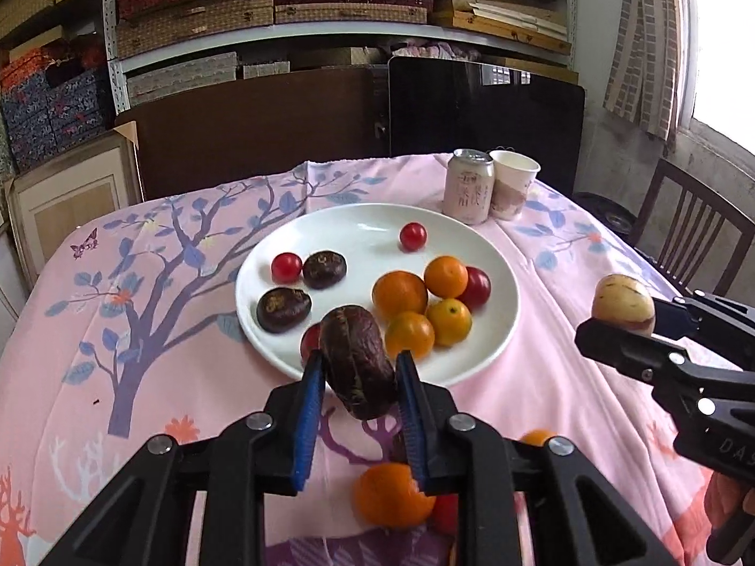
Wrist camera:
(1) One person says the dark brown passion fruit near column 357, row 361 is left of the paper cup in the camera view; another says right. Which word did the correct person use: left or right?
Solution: left
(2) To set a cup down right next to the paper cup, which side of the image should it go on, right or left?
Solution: right
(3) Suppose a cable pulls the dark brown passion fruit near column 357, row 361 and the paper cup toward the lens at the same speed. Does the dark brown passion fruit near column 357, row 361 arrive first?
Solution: yes
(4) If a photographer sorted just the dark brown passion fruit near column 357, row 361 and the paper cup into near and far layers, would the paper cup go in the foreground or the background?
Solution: the background
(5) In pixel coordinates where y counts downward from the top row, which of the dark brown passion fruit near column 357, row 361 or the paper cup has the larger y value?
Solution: the dark brown passion fruit
